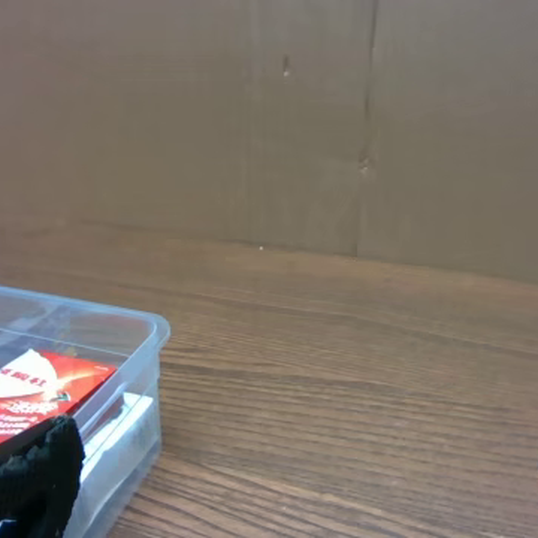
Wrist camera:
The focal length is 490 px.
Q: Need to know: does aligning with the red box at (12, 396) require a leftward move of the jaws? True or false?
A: true
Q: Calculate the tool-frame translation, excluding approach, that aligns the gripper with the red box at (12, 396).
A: Shift 6.4 inches to the left and 4.2 inches down.
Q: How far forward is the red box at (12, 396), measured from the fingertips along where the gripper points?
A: About 5.5 inches, forward only.
